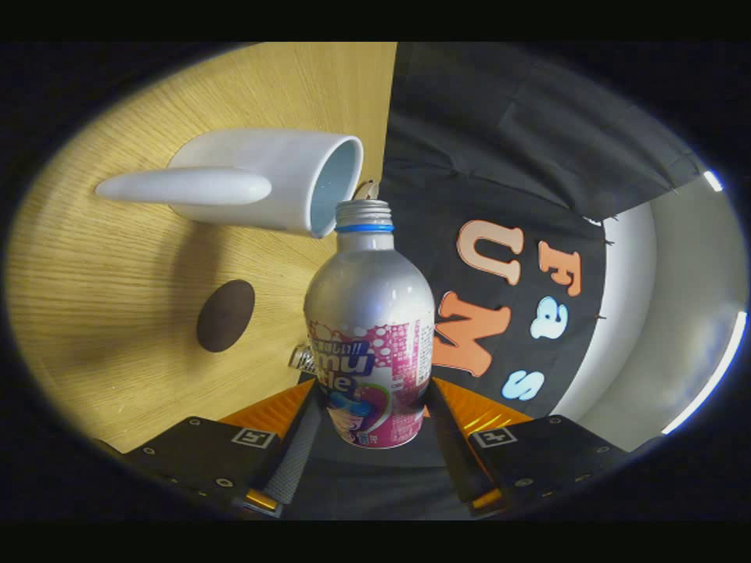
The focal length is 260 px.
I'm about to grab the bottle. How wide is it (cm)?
5.9

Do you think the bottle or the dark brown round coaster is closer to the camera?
bottle

